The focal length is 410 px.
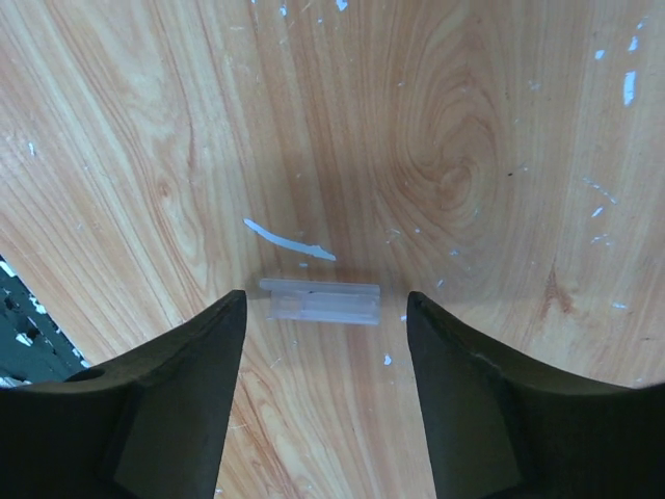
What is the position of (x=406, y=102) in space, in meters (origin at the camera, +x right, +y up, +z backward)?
(0.021, 0.040, -0.111)

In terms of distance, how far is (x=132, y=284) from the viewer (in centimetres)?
15.5

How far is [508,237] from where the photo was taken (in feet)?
0.44

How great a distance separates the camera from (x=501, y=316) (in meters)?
0.15

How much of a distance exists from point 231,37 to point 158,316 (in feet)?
0.37

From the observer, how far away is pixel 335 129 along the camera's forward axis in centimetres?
11.6

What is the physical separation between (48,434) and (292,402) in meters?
0.16

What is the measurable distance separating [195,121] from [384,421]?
0.16m

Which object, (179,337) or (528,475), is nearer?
(528,475)

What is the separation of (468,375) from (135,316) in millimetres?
135

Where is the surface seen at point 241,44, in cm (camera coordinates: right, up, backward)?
(-2.3, 5.3, -10.4)

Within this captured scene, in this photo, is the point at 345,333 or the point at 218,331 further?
the point at 345,333

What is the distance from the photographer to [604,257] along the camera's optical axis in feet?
0.45

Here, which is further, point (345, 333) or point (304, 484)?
point (304, 484)

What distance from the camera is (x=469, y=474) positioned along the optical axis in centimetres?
8.6

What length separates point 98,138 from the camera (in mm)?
121

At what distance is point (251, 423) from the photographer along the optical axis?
20.7 cm
